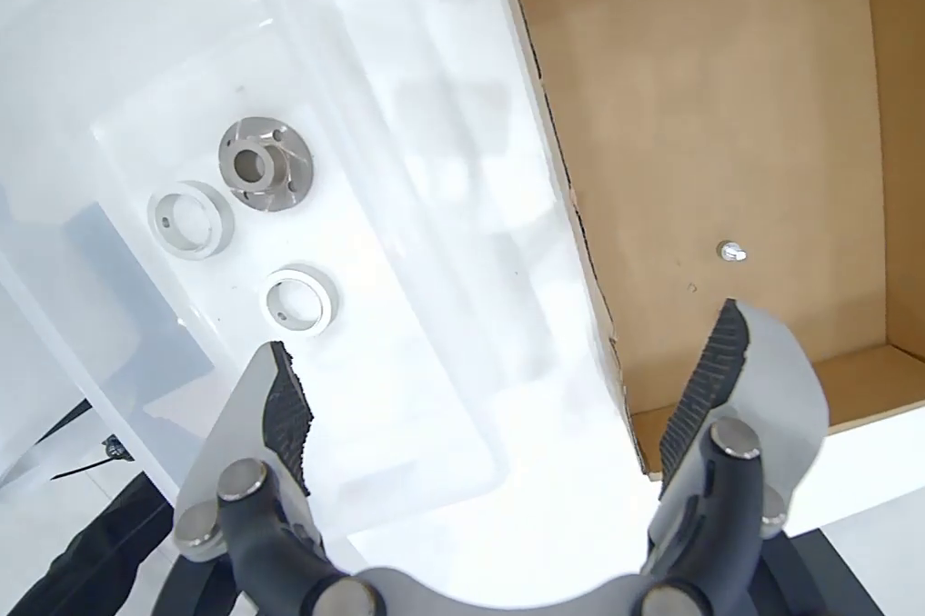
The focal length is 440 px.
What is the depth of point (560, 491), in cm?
36.5
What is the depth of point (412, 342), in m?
0.316
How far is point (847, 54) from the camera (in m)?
0.244
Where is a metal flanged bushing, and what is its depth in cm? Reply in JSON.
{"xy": [266, 164], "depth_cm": 24.8}
